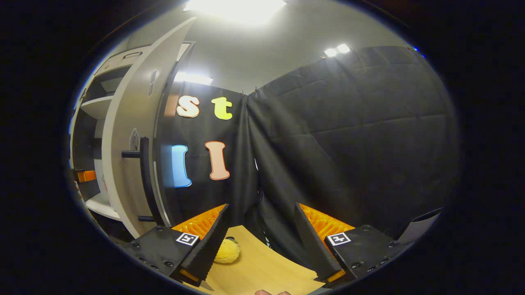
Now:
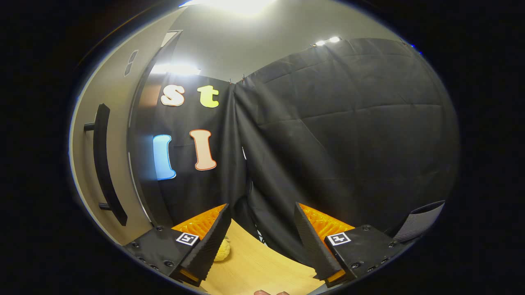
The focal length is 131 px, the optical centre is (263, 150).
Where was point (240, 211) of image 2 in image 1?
[250, 218]
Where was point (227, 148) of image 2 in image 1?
[240, 159]
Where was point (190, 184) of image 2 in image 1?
[204, 193]
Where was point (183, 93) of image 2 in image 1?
[197, 104]
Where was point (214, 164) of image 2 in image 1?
[227, 174]
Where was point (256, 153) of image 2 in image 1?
[268, 165]
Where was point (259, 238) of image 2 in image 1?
[267, 244]
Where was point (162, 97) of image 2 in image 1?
[178, 108]
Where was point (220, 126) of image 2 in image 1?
[233, 138]
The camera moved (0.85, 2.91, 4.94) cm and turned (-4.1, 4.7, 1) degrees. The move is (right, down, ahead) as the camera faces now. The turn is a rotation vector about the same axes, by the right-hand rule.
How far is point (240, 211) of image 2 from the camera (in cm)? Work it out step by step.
In image 1: (250, 218)
Lens distortion: too large to triangulate
Estimated depth: about 105.9 cm
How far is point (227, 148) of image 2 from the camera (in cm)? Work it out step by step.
In image 1: (240, 159)
Lens distortion: small
Corrected for the turn = (240, 159) rotated by (4.1, -4.7, -1) degrees = (229, 150)
Shift in x = 229 - 227 = 2 px, too small to triangulate
Estimated depth: about 103.4 cm
